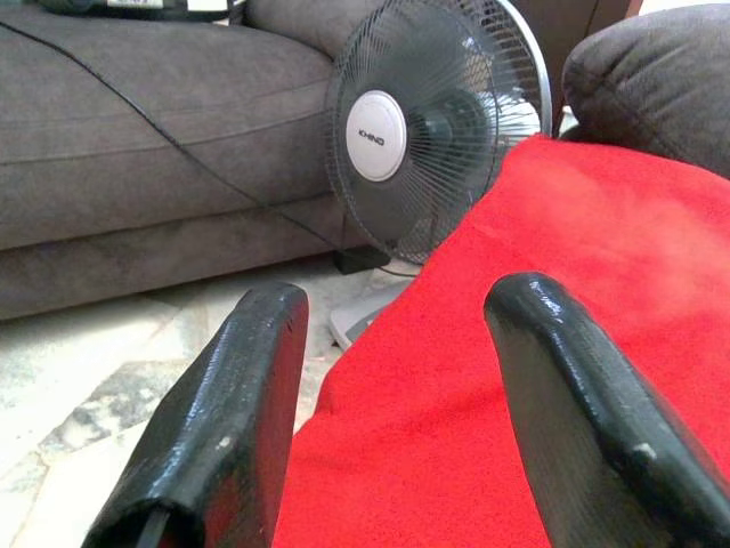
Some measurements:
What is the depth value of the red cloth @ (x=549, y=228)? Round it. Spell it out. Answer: thirteen inches
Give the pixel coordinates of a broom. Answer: not found
